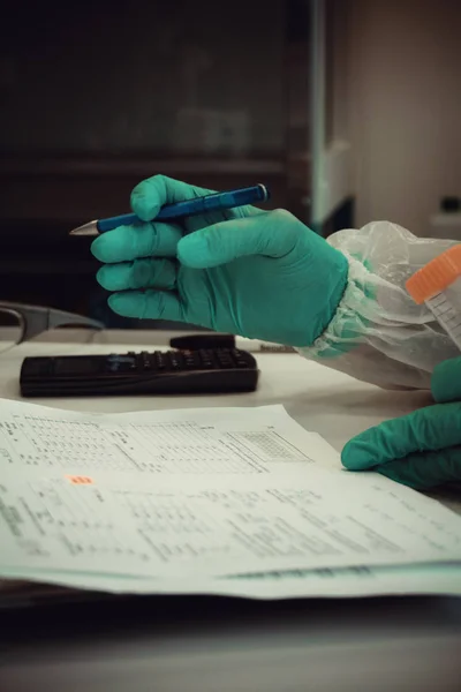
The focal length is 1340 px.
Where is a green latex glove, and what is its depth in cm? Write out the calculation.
Pixel: (223, 268)
Endpoints: (93, 242), (342, 291)
Size in the image = sqrt((342 - 93)**2 + (291 - 242)**2) = 254 px
Real size ~ 16.7 cm
Distance = focal length * real size / size in the image = 1340 * 16.7 / 254 = 88.1 cm
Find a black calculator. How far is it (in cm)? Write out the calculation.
Pixel: (140, 374)
Endpoints: (20, 378), (257, 369)
Size in the image = sqrt((257 - 20)**2 + (378 - 369)**2) = 237 px
Real size ~ 16.3 cm
Distance = focal length * real size / size in the image = 1340 * 16.3 / 237 = 92.2 cm
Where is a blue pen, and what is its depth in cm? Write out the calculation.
Pixel: (181, 209)
Endpoints: (70, 232), (266, 190)
Size in the image = sqrt((266 - 70)**2 + (232 - 190)**2) = 200 px
Real size ~ 12.6 cm
Distance = focal length * real size / size in the image = 1340 * 12.6 / 200 = 84.4 cm
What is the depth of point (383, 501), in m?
0.688
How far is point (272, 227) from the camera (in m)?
0.843
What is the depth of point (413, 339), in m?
0.870
